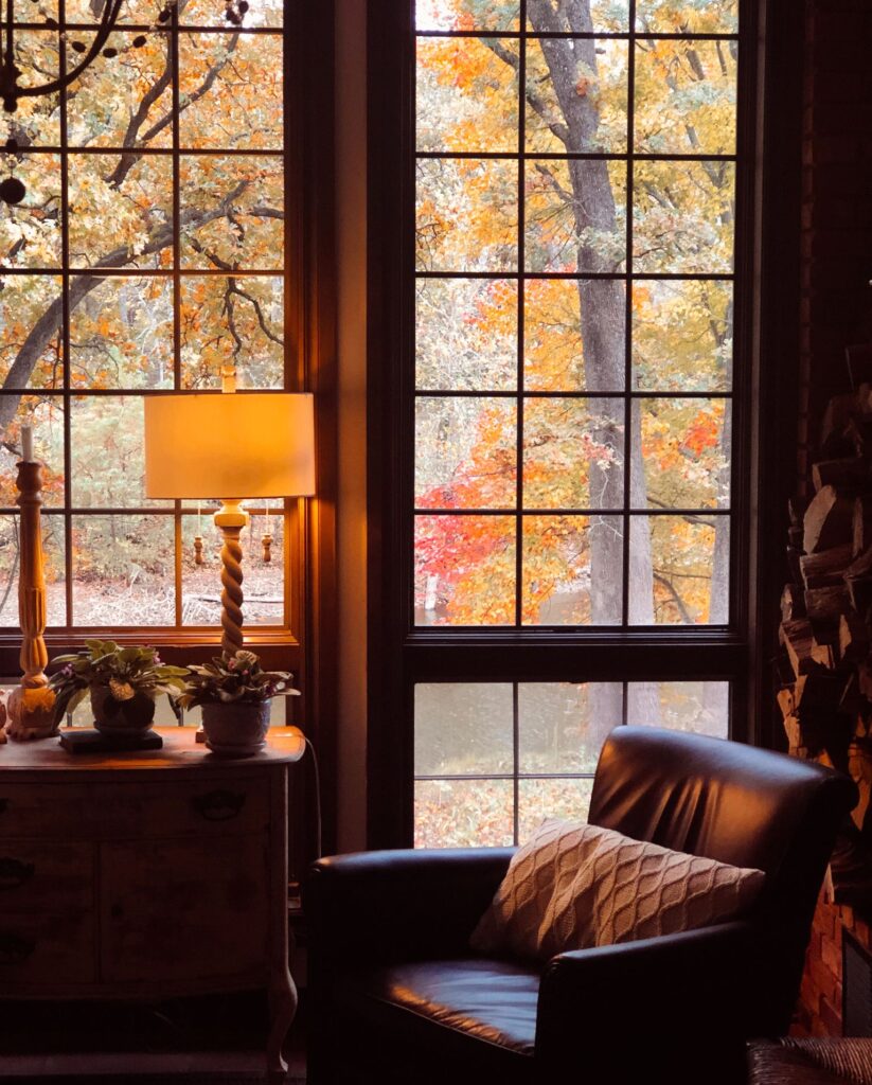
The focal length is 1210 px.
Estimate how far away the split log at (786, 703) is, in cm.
336.5
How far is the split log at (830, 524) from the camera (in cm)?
313.9
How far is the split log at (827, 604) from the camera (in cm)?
311.3
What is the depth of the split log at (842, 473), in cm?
317.6
